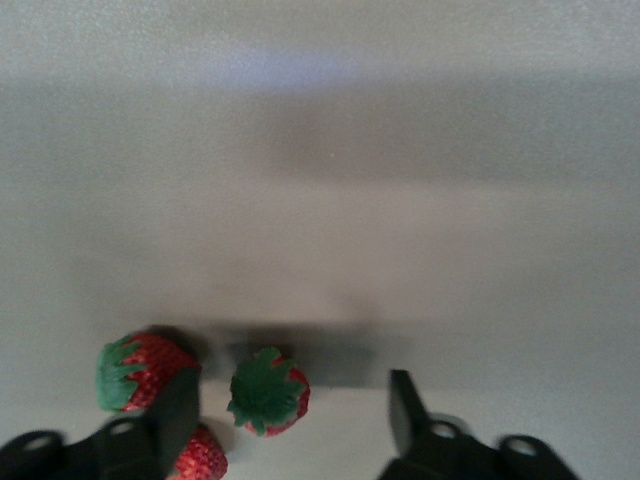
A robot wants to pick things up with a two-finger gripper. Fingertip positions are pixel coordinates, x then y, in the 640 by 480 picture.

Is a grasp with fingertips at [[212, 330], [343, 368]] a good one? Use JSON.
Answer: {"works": false, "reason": "slips"}

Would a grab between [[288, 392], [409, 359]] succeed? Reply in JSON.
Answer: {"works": false, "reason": "finger_hits_object"}

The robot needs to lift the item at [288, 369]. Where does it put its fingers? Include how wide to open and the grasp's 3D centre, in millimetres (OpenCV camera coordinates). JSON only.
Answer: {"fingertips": [[208, 363], [335, 392]], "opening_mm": 54, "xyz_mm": [-21, 57, 160]}

